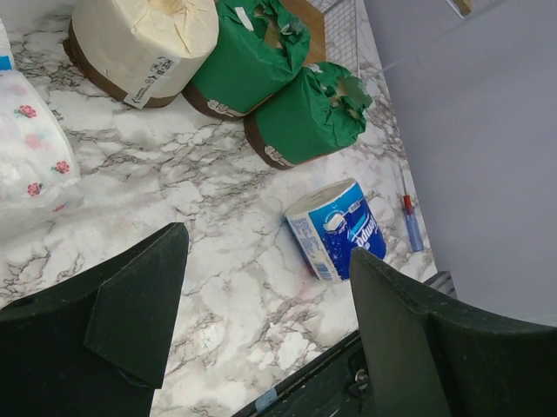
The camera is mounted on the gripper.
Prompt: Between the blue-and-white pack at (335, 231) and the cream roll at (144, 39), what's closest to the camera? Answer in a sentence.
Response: The cream roll sits closer.

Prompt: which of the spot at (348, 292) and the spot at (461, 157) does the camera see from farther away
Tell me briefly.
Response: Looks like the spot at (461, 157).

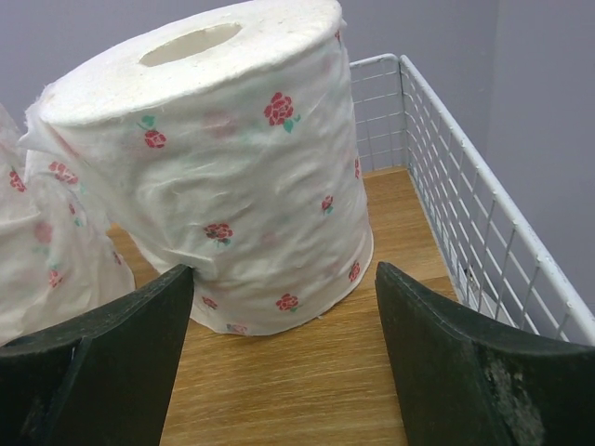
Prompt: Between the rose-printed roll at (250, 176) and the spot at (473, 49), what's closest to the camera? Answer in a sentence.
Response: The rose-printed roll at (250, 176) sits closer.

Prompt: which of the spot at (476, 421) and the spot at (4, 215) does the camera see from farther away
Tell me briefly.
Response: Looks like the spot at (4, 215).

